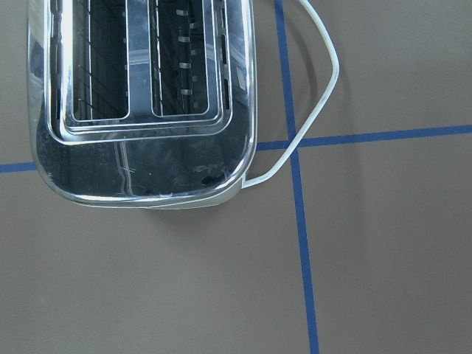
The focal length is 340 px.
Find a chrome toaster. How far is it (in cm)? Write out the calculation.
Pixel: (141, 96)
Endpoints: (28, 104), (256, 104)
Span in pixels = 256 - 28 = 228 px
Real span ≈ 15.1 cm
Depth = focal length · real span / span in pixels = 340 · 15.1 / 228 = 22.5 cm
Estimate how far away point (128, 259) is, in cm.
39.7
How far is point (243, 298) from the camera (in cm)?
39.1
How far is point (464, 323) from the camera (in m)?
0.385
